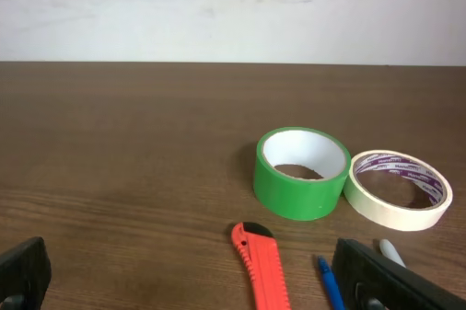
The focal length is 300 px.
To crop this photo so the orange box cutter is cut out but the white tape roll seen at [401, 218] stays in, which side should be trimmed: left or right?
Answer: Left.
If the white tape roll seen at [401, 218] is going to bump into the orange box cutter by moving sideways, it has to move which way in the picture, left or right?
Answer: Left.
